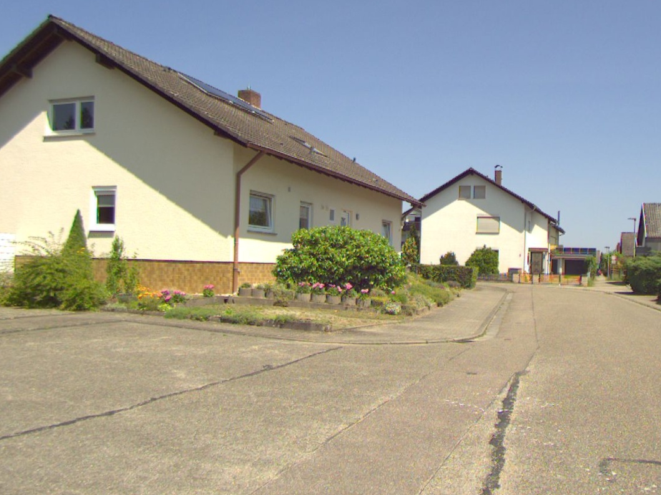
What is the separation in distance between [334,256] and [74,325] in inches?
298

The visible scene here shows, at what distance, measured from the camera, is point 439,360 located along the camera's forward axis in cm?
847

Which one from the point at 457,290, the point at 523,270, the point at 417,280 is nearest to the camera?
the point at 417,280

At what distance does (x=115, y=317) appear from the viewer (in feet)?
39.9

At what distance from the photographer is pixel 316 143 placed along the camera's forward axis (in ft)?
82.5

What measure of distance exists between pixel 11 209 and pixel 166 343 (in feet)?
45.8

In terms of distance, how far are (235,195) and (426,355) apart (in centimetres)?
959

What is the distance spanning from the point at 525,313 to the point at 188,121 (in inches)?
425

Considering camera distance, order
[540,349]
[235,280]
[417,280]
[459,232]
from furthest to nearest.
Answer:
[459,232], [417,280], [235,280], [540,349]

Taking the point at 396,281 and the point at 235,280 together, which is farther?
the point at 396,281

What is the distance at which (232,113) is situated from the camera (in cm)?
1883

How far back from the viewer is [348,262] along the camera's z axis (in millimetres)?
16774

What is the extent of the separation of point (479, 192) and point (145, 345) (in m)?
47.1

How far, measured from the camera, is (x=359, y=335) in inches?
442

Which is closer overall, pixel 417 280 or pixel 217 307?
pixel 217 307

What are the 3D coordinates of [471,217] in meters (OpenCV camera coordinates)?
(12.43, -2.51, 53.24)

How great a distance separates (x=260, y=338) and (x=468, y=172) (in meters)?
46.0

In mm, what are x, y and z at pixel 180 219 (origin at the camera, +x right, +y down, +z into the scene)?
(-4192, -750, 17783)

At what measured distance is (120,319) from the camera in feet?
39.0

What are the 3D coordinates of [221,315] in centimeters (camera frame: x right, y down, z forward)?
(-227, 138, 1320)

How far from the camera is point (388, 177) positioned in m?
29.9

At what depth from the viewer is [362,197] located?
25.6 meters

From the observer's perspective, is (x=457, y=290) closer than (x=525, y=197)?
Yes
